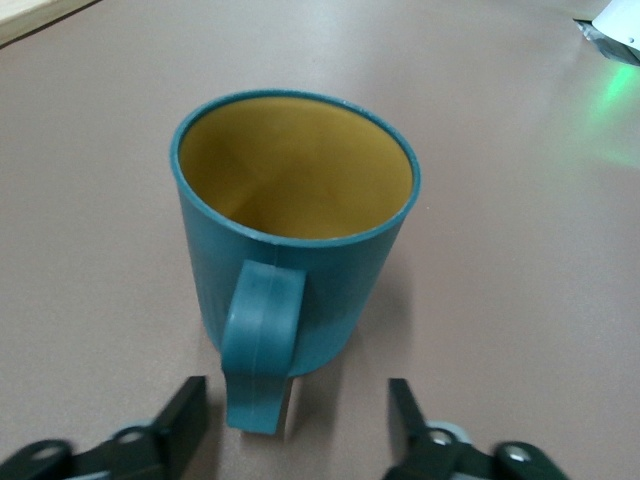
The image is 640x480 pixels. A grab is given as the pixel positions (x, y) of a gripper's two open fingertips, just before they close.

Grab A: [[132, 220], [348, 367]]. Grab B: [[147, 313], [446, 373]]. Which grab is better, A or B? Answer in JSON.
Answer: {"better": "A", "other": "off_balance"}

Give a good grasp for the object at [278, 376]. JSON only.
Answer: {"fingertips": [[171, 201], [408, 245]]}

